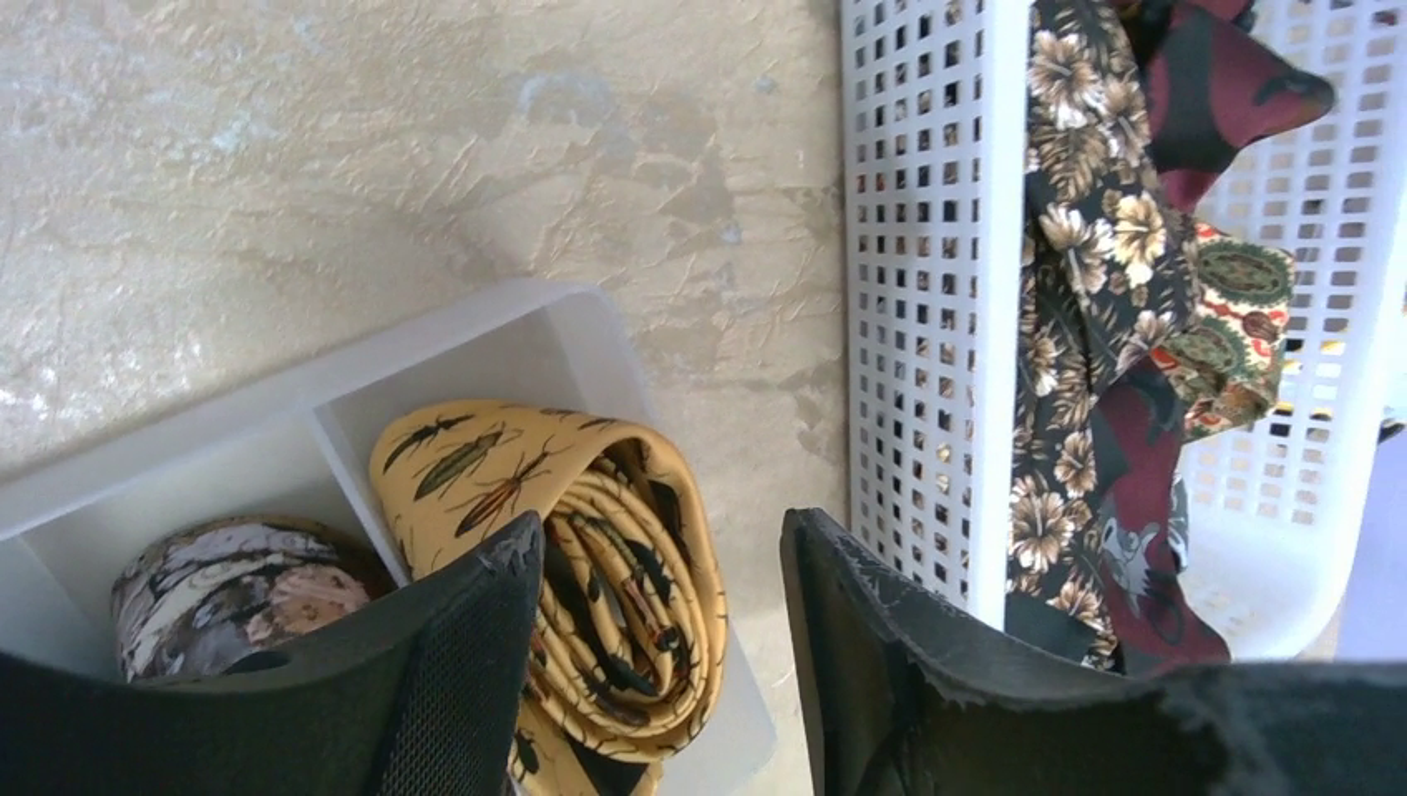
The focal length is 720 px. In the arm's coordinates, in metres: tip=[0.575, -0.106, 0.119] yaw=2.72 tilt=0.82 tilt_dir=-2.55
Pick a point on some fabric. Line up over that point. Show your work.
Fabric: pixel (477, 460)
Spot straight below the gripper: (606, 480)
Gap right in the picture ≈ -0.030 m
Gap up in the picture ≈ 0.008 m
Picture right, in the arm's axes = (cos(yaw), sin(yaw)) = (cos(2.72), sin(2.72)) = (-0.912, 0.409)
Picture up, in the arm's axes = (-sin(yaw), cos(yaw)) = (-0.409, -0.912)
Move = gap right × picture right + gap up × picture up = -0.030 × (-0.912, 0.409) + 0.008 × (-0.409, -0.912) = (0.024, -0.020) m
Target = tip + move = (0.575, -0.106) + (0.024, -0.020) = (0.599, -0.126) m
Length of the move = √(0.024² + (-0.020)²) = 0.031 m
Lined up before the move (within 0.02 m)? 0.031 ≥ 0.02, so no
